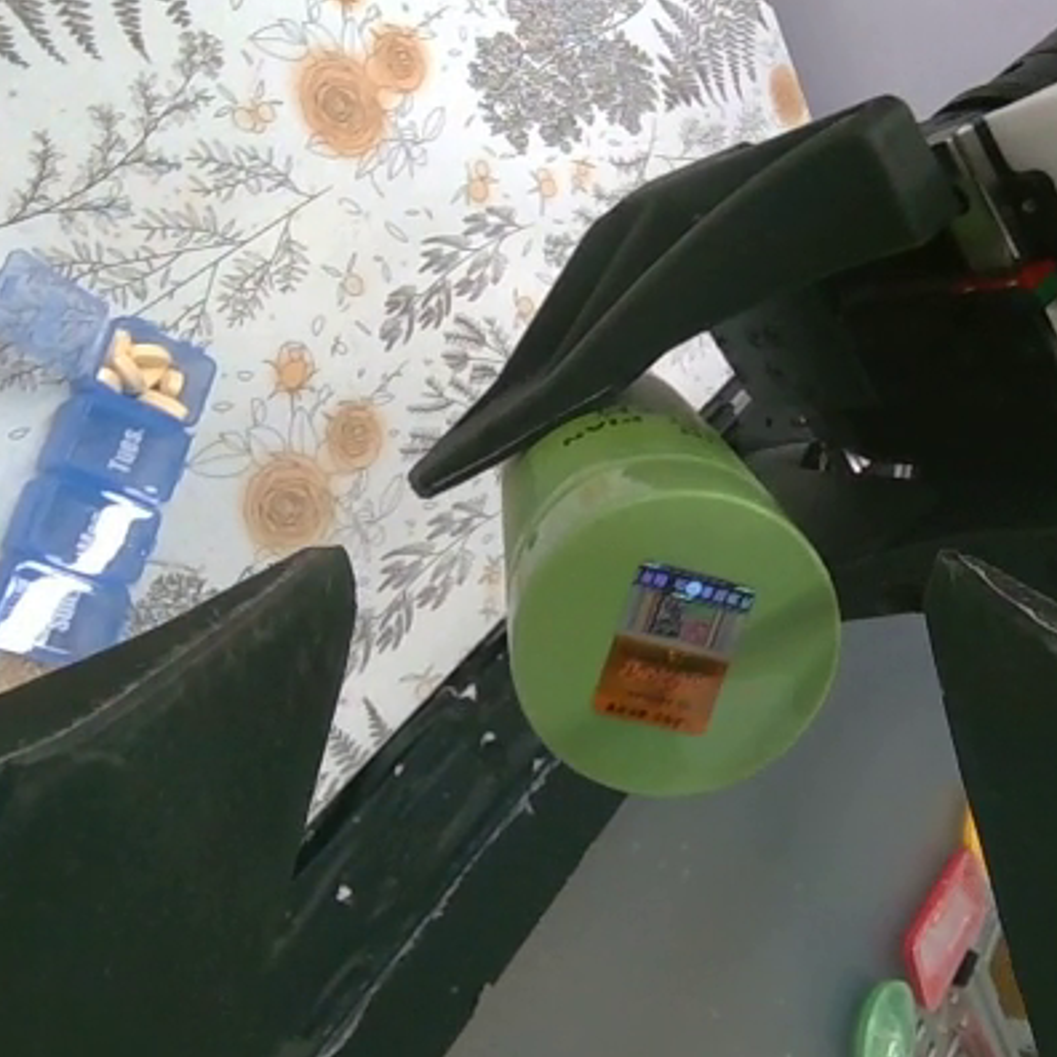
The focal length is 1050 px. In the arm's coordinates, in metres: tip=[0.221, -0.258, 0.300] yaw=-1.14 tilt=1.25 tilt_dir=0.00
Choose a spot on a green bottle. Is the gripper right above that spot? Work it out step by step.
Green bottle: at (673, 604)
Where the gripper would land: (639, 573)
Error right in the image ≈ 0.006 m
Error up in the image ≈ -0.005 m
Image right, in the arm's axes = (cos(yaw), sin(yaw)) = (cos(-1.14), sin(-1.14)) = (0.418, -0.909)
Image up, in the arm's axes = (-sin(yaw), cos(yaw)) = (0.909, 0.418)
Move = error right · image right + error up · image up = 0.006 · (0.418, -0.909) + (-0.005) · (0.909, 0.418) = (-0.002, -0.008) m
Goal = tip + move = (0.221, -0.258) + (-0.002, -0.008) = (0.219, -0.266) m
Length of the move = √((-0.002)² + (-0.008)²) = 0.008 m
Lined up (within 0.02 m)? 0.008 < 0.02, so yes
